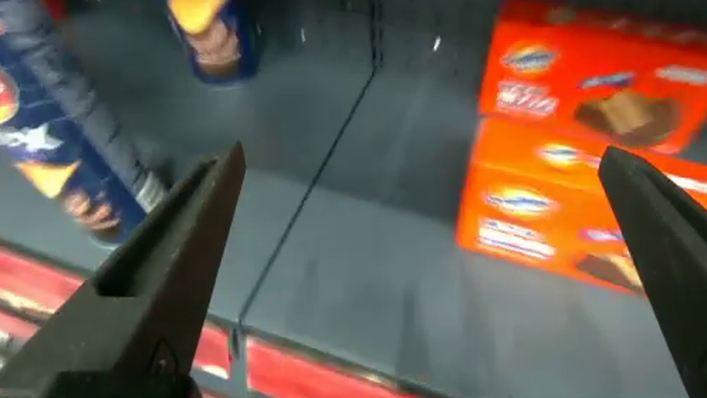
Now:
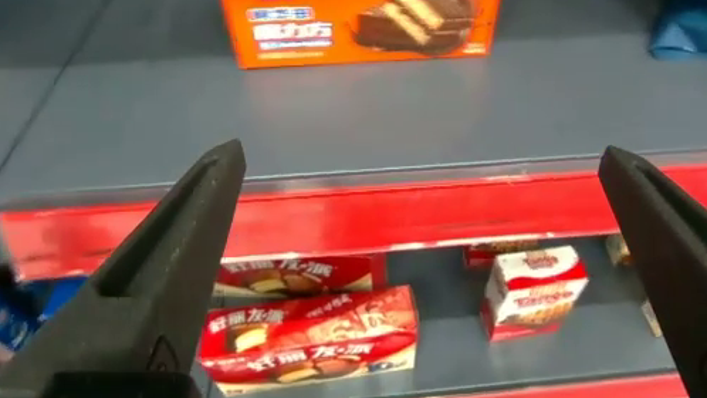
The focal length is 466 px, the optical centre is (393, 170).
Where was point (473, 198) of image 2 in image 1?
out of view
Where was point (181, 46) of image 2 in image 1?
[409, 191]
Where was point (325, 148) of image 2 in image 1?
[521, 378]
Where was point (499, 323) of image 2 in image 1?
out of view
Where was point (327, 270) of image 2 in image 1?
hidden
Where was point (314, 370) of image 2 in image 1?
out of view
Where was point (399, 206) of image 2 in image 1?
out of view
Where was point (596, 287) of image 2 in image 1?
out of view
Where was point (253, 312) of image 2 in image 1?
hidden
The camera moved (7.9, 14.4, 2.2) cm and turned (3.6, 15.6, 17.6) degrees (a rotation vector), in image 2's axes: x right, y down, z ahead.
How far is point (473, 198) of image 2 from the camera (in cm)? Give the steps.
Match in image 1: out of view, so can't triangulate
Estimated depth ~ 27.1 cm
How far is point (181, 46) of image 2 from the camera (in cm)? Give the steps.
Match in image 1: (409, 191)
Lens distortion: small
With the camera's turn undone = (409, 191) rotated by (-3.6, -15.6, -17.6) degrees = (292, 235)
Disparity in y = 235 - 46 = 189 px
Pixels from centre = 235 - 170 = 65 px
Depth = (focal length * move down - pixels from centre * move ahead) / disparity = (466 * 14.4 - 65 * 2.2) / 189 = (6710.4 - 143) / 189 = 6567.4 / 189 = 34.7 cm
